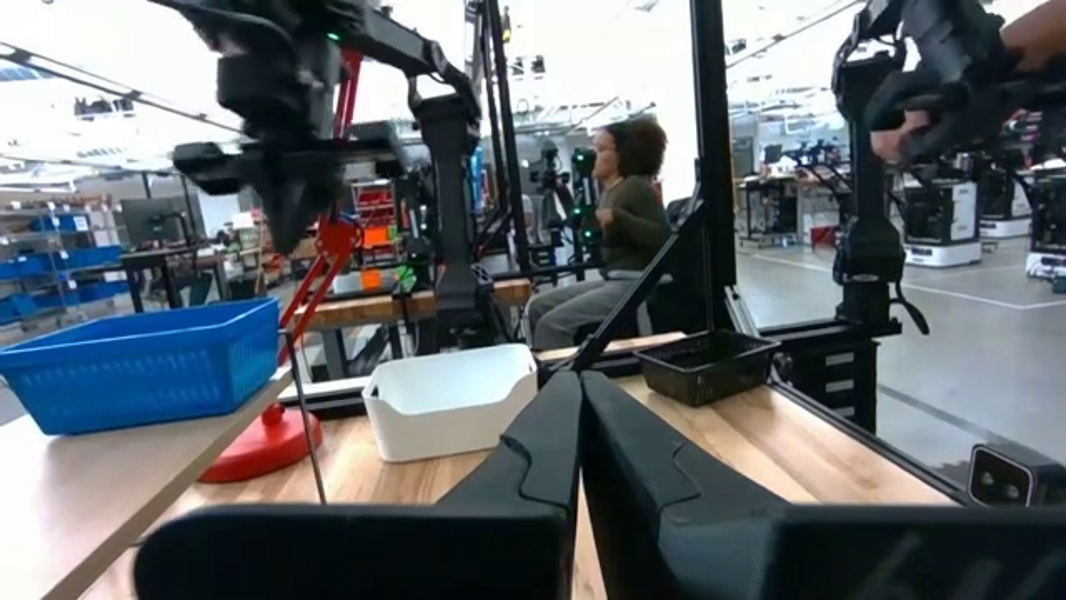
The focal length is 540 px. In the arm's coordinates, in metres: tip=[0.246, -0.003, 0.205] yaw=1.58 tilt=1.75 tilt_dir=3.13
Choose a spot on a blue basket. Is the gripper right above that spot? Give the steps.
Blue basket: pixel (172, 365)
Going straight down, the gripper lands: below the picture
Gap right in the picture ≈ -0.277 m
Gap up in the picture ≈ 0.262 m
Picture right, in the arm's axes = (cos(yaw), sin(yaw)) = (cos(1.58), sin(1.58)) = (-0.009, 1.000)
Picture up, in the arm's axes = (-sin(yaw), cos(yaw)) = (-1.000, -0.009)
Move = gap right × picture right + gap up × picture up = -0.277 × (-0.009, 1.000) + 0.262 × (-1.000, -0.009) = (-0.260, -0.279) m
Goal = tip + move = (0.246, -0.003) + (-0.260, -0.279) = (-0.014, -0.282) m
Length of the move = √((-0.260)² + (-0.279)²) = 0.381 m
Lined up (within 0.02 m)? 0.381 ≥ 0.02, so no
